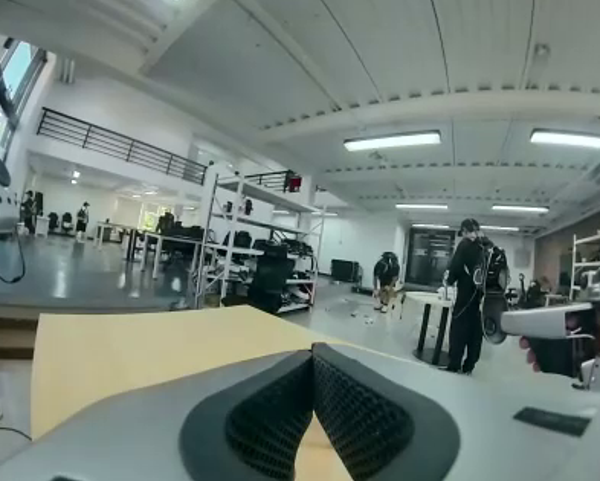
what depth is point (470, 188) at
It's about 4.06 m away.

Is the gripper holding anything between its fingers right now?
No, it looks empty

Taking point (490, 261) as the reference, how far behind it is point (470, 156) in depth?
Estimated 1.18 m.

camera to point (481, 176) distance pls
3.32 m from the camera.

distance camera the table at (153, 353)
Roughly 0.58 m from the viewpoint.

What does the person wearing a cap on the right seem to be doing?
Standing at a table

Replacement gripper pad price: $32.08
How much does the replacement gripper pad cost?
$32.08

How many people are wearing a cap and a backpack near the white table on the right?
One

